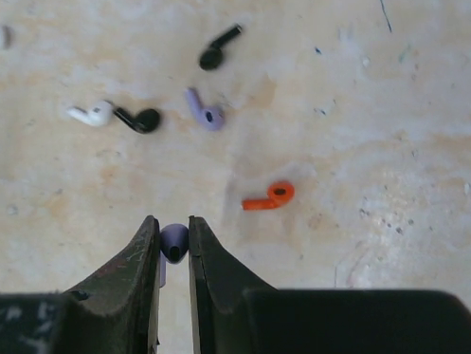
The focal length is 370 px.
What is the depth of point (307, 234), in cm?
21.5
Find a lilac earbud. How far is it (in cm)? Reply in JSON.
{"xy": [210, 117], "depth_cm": 21.5}
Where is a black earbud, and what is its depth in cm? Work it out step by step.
Position in the image: (212, 58)
Edge pixels: (204, 69), (238, 24)
Size in the image = sqrt((238 - 204)^2 + (69 - 24)^2) = 56 px
Physical size ≈ 3.2 cm
Depth = focal length * physical size / size in the image = 370 * 3.2 / 56 = 21.1 cm
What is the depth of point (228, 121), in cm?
22.5
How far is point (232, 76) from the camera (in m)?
0.223
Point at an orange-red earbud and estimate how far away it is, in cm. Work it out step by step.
Position in the image: (280, 193)
Edge pixels: (246, 210), (293, 186)
Size in the image = sqrt((293 - 246)^2 + (210 - 186)^2) = 53 px
Physical size ≈ 3.1 cm
Depth = focal length * physical size / size in the image = 370 * 3.1 / 53 = 21.6 cm
